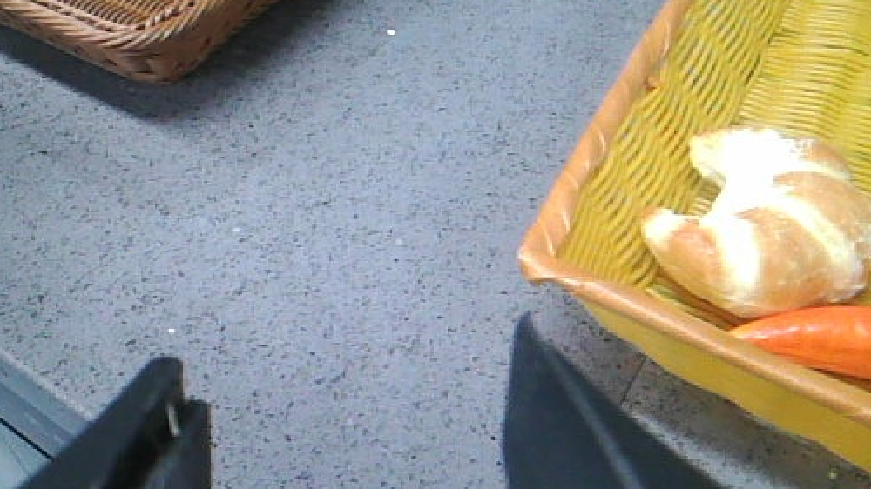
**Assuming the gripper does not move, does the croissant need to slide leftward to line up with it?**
Yes

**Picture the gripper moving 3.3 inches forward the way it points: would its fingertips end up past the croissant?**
No

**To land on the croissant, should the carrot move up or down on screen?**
Up

